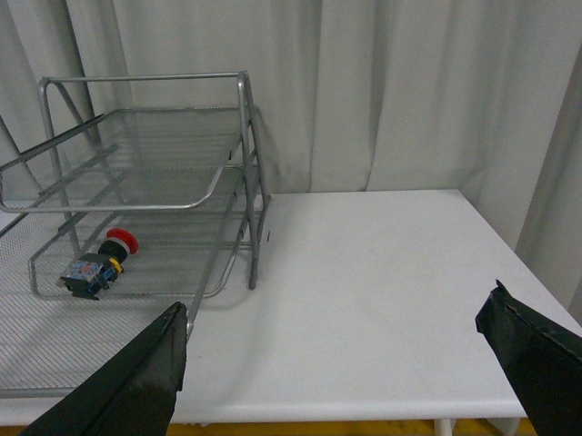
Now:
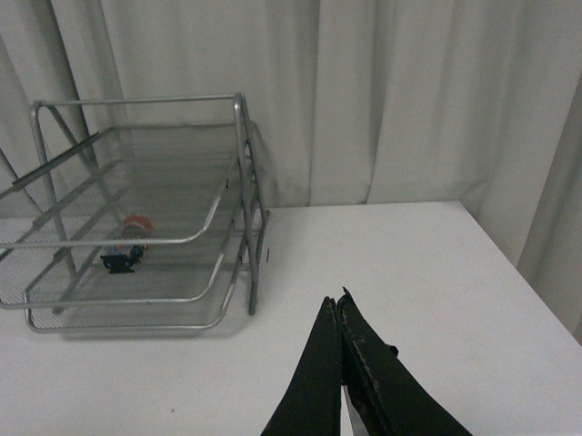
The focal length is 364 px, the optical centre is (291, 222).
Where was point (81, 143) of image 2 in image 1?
[87, 123]
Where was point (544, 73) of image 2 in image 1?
[540, 59]
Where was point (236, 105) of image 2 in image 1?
[240, 83]
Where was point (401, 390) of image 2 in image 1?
on the gripper
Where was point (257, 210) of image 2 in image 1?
[259, 195]
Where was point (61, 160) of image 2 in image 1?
[67, 136]
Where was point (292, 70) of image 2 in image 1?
[294, 54]
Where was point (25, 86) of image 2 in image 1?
[34, 67]
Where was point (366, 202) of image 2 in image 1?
[365, 188]
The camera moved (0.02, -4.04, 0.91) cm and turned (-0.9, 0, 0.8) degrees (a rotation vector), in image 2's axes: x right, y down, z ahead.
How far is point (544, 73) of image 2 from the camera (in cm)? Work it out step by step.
Same point in image 1: (540, 59)
Lens distortion: small
Corrected for the turn = (540, 59) rotated by (0.9, 0, -0.8) degrees = (539, 49)
Disparity in y = 49 - 73 = -24 px
Pixels from centre = 49 - 222 = -173 px
Depth = (focal length × move down - pixels from centre × move ahead) / disparity = (364 × (-4.04) - (-173) × 0.91) / (-24) = (-1470.56 - (-157.43)) / (-24) = -1313.13 / (-24) = 54.7 cm
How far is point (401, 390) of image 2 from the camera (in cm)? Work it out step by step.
Same point in image 1: it moves with the camera, so can't triangulate
Depth ≈ 6.5 cm
